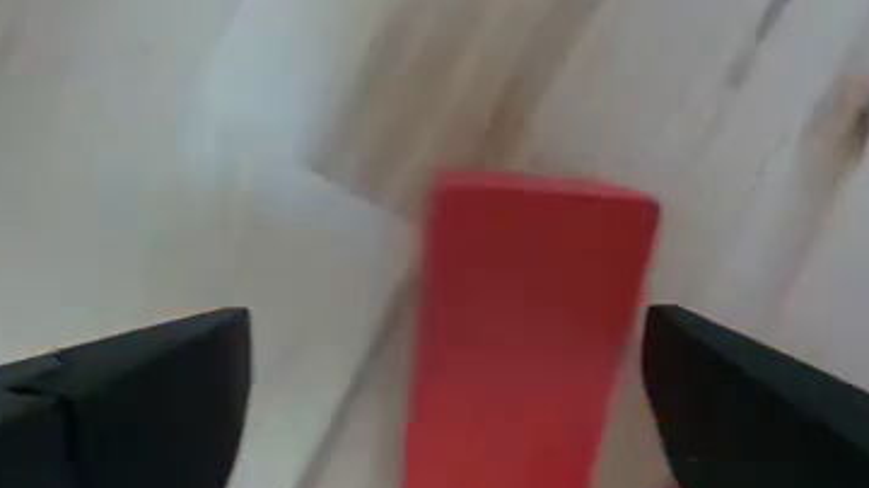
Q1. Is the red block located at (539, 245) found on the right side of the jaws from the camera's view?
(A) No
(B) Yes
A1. (B)

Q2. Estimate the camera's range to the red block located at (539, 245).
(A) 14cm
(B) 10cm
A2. (B)

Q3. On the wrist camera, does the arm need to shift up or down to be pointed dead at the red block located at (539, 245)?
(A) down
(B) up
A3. (B)

